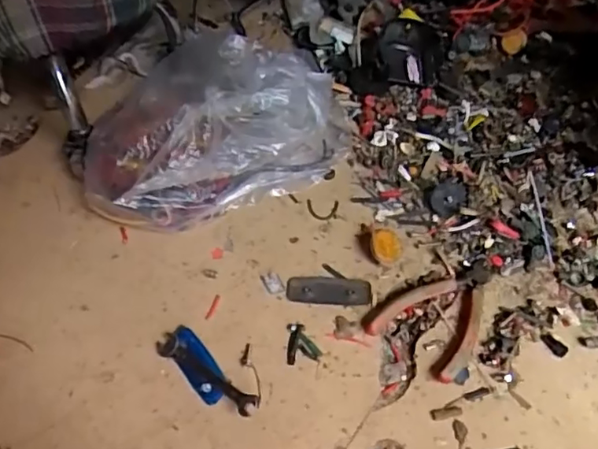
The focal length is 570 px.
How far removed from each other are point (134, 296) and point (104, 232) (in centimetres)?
9.5

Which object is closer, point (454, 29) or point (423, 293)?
point (423, 293)

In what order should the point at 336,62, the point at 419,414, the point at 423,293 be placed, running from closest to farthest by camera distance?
1. the point at 419,414
2. the point at 423,293
3. the point at 336,62

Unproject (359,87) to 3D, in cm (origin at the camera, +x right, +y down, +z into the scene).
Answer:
(8.4, -19.1, 79.2)

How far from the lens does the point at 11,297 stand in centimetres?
58.6

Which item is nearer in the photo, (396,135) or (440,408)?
(440,408)

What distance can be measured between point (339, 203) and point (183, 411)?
290 mm

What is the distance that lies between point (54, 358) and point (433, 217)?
426mm

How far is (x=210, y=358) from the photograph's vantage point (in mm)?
533

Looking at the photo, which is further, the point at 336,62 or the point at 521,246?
the point at 336,62

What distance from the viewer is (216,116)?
0.569 meters

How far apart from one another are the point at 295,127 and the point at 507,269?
283mm

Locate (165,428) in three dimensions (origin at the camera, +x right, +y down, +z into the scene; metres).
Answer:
(-0.118, 0.180, 0.500)

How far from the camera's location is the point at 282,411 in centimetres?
51.2

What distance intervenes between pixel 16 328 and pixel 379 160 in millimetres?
446

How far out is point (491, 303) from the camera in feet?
1.887

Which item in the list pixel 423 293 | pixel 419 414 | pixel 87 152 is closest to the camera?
pixel 419 414

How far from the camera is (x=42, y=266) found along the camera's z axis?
1.983 feet

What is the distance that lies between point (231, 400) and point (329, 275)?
17.0 cm

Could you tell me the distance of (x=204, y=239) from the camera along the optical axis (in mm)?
635

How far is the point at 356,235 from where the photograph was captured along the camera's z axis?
0.635 meters

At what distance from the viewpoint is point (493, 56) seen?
846 millimetres

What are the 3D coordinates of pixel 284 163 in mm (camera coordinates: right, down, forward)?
(-18, -75, 692)
